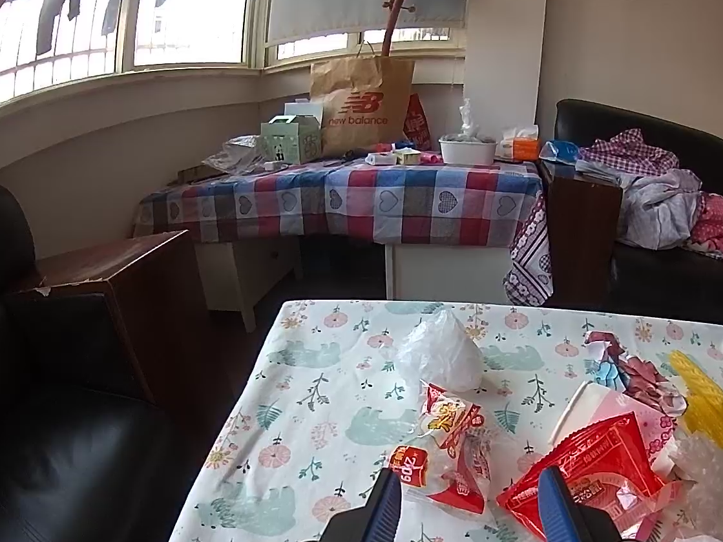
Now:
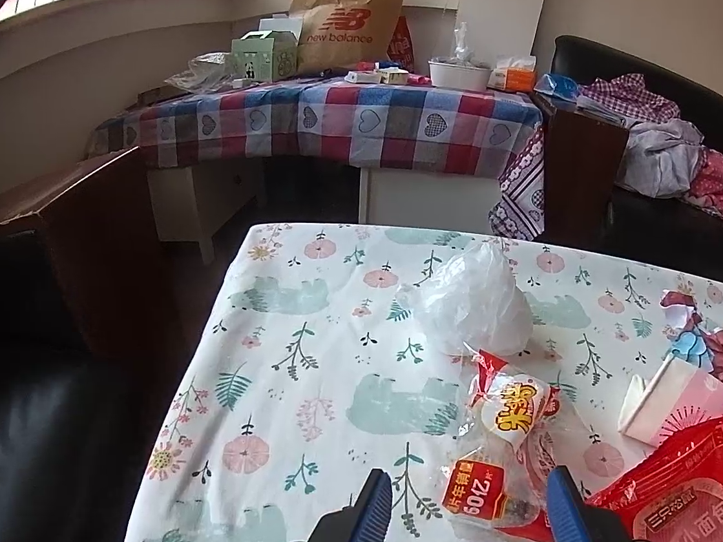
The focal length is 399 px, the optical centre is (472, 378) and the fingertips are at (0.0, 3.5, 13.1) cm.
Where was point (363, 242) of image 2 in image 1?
[368, 314]
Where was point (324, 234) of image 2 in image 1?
[339, 309]
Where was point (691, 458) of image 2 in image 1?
[589, 455]
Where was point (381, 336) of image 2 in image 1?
[375, 381]
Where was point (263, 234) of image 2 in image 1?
[293, 308]
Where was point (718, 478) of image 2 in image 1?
[622, 473]
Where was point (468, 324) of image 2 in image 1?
[429, 369]
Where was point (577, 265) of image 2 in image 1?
[539, 320]
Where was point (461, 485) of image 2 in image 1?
[397, 460]
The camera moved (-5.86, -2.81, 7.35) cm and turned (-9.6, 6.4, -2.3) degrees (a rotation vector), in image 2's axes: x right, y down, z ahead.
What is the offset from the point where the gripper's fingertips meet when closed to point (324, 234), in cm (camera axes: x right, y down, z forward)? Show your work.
Match in image 1: (339, 309)
Lens distortion: too large to triangulate
Depth ≈ 27.8 cm
Right of the camera ≈ -11.4 cm
Down from the camera ≈ -11.1 cm
From the fingertips = (right, down, depth) − fingertips = (-11.4, -11.1, 27.8) − (0.0, 3.5, 13.1) = (-11.4, -14.6, 14.7) cm
If I closed now, would that point be between the fingertips? no
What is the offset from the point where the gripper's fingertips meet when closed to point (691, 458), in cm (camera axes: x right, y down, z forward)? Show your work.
Match in image 1: (589, 455)
Lens distortion: too large to triangulate
Depth ≈ 16.0 cm
Right of the camera ≈ 10.0 cm
Down from the camera ≈ 3.7 cm
From the fingertips = (right, down, depth) − fingertips = (10.0, 3.7, 16.0) − (0.0, 3.5, 13.1) = (10.0, 0.2, 2.9) cm
If I closed now, would that point be between the fingertips? no
